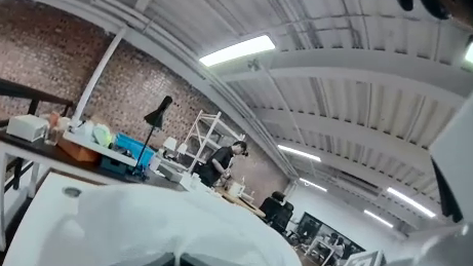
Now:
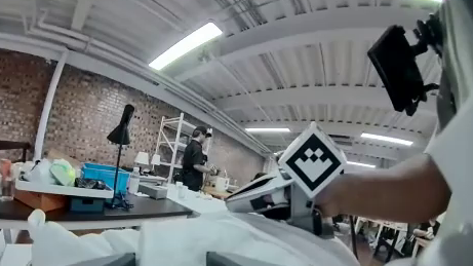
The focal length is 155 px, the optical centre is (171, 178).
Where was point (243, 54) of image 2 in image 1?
[292, 73]
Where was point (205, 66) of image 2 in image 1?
[253, 74]
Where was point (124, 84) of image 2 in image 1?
[173, 71]
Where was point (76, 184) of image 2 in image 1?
[110, 147]
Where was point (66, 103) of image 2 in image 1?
[114, 74]
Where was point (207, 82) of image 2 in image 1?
[252, 90]
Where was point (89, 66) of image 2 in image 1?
[144, 46]
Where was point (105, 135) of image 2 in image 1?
[142, 113]
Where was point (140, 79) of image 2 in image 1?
[188, 70]
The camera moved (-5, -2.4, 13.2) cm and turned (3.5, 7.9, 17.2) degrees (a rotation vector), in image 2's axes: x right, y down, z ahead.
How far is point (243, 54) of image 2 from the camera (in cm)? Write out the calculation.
Same point in image 1: (292, 73)
Lens distortion: too large to triangulate
Estimated depth ~ 163.8 cm
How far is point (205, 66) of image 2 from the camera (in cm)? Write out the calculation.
Same point in image 1: (253, 74)
Lens distortion: too large to triangulate
Estimated depth ~ 210.5 cm
